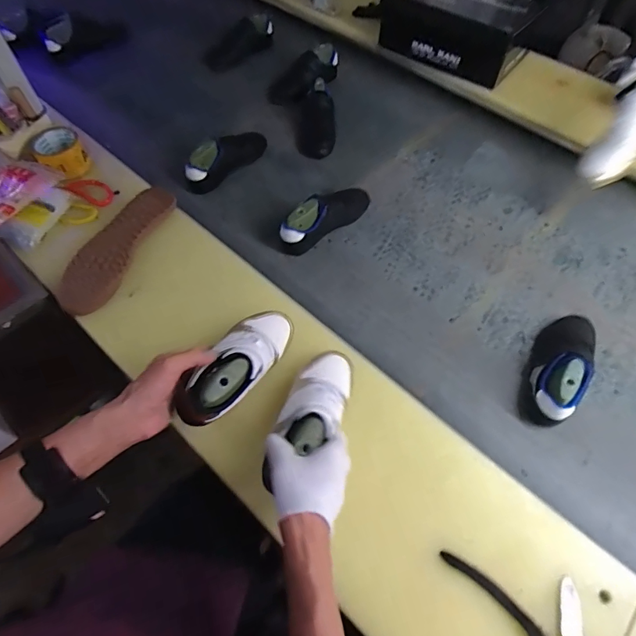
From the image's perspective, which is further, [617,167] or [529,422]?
[617,167]

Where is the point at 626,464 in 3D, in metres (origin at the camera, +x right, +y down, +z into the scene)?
(0.464, 0.221, 0.647)

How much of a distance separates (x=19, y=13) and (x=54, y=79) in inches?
5.61

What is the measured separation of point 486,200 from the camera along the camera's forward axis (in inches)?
36.68

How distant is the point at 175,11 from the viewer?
48.20 inches

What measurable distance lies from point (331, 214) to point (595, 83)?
714mm

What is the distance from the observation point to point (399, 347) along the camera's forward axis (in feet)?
2.476

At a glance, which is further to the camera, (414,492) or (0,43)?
(0,43)

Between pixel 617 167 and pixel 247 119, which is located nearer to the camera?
pixel 617 167

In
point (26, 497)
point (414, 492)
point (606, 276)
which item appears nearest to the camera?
point (26, 497)

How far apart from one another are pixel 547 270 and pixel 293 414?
1.979 ft

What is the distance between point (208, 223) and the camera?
86.5 centimetres

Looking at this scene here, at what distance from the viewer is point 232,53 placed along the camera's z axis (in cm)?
117.2

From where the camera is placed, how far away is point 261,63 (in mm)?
1192

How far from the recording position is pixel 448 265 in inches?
33.04

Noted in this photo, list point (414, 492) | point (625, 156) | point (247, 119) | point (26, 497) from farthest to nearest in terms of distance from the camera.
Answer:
point (247, 119) > point (625, 156) > point (414, 492) > point (26, 497)

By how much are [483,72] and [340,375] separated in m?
0.885

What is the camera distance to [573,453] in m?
0.655

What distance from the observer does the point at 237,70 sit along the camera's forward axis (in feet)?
3.899

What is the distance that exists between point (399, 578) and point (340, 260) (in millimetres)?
540

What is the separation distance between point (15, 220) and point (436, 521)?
802 millimetres

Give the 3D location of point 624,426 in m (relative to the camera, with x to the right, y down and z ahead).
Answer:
(0.482, 0.170, 0.675)

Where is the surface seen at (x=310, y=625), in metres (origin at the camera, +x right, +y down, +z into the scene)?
(-0.006, 0.248, 0.346)
